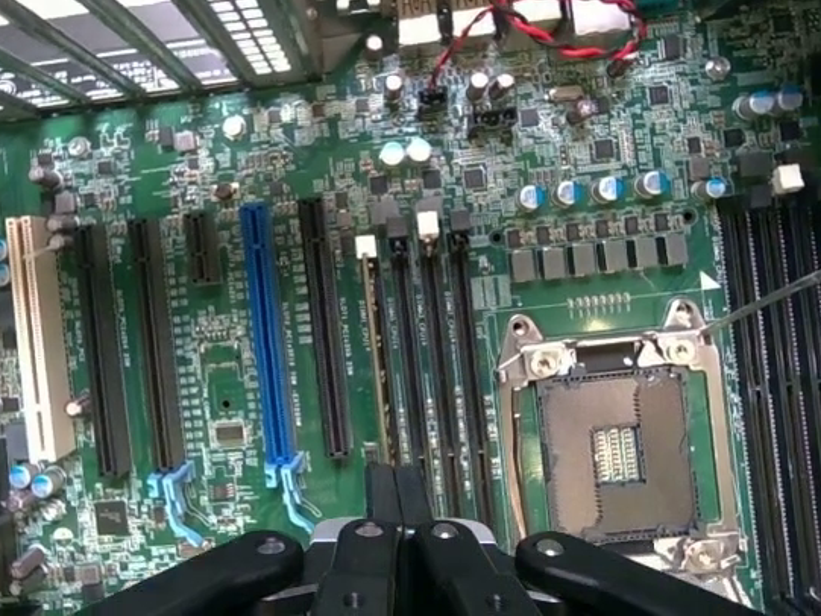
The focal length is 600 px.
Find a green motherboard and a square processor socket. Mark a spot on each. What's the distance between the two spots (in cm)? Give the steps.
Green motherboard: at (305, 152), depth ≈ 21.6 cm
Square processor socket: at (615, 425), depth ≈ 20.6 cm
Difference in the image plane ≈ 14.5 cm
Depth difference = 21.6 - 20.6 = 1.0 cm
Distance = √(difference in the image plane² + depth difference²) = √(14.5² + 1.0²) = 14.5 cm
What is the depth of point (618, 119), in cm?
20.9
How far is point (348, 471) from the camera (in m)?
0.21
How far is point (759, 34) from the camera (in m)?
0.21
